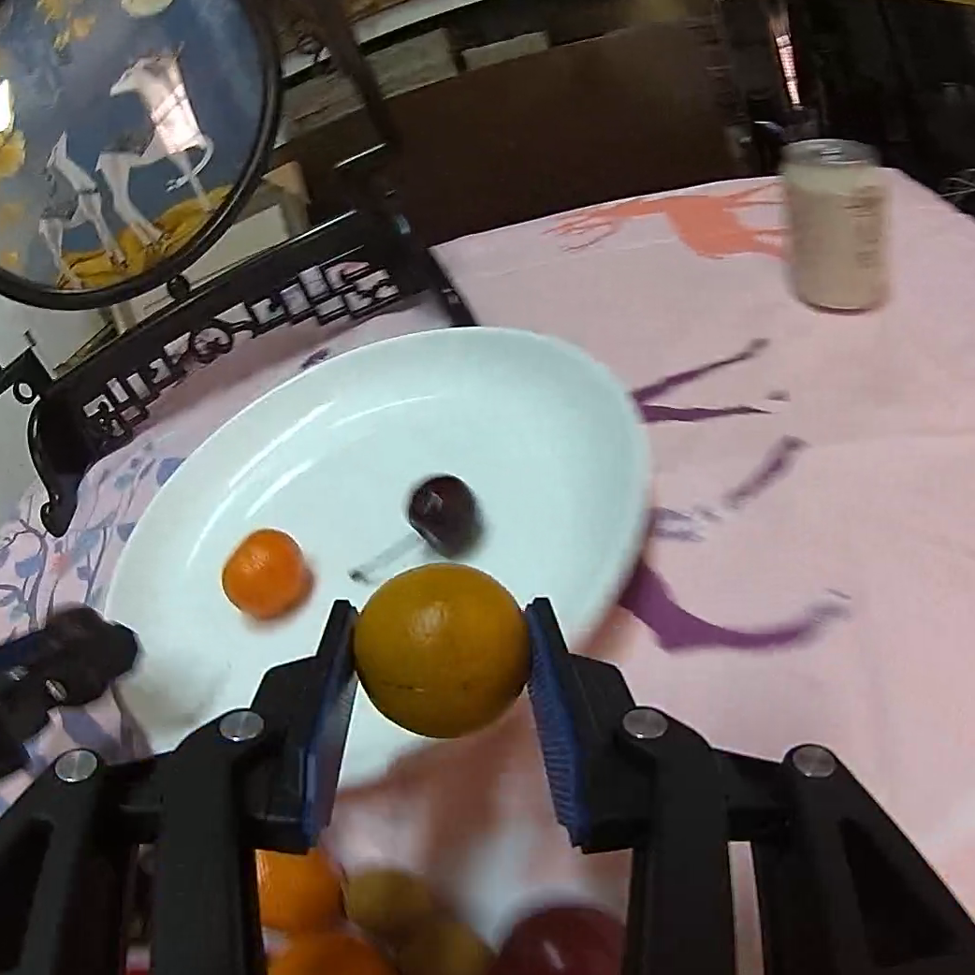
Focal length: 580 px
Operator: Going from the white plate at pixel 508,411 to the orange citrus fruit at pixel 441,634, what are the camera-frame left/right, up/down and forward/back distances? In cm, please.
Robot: 3.2 cm left, 5.9 cm down and 17.9 cm back
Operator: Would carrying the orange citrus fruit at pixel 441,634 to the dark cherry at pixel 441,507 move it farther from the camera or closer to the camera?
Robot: farther
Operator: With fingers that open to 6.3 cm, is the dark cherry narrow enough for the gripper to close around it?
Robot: yes
